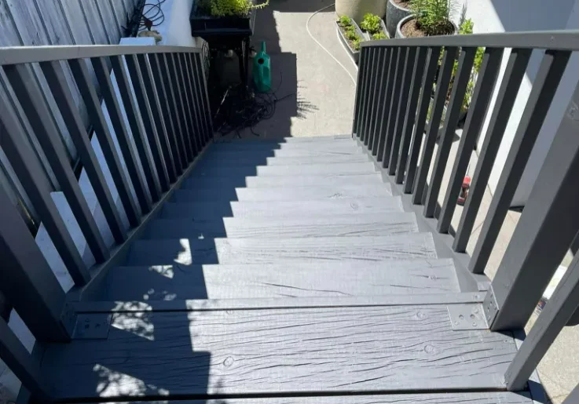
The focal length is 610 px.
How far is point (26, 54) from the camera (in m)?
1.262
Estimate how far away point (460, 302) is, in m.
1.466
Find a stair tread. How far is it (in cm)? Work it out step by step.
Position in the image: (280, 281)
Opposite edges: (104, 287), (453, 274)
Apparent size = √((453 - 104)² + (287 - 274)²) = 349 px
Physical size ≈ 92.1 cm
Depth = focal length · physical size / apparent size = 610 · 92.1 / 349 = 161.0 cm
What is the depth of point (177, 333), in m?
1.436
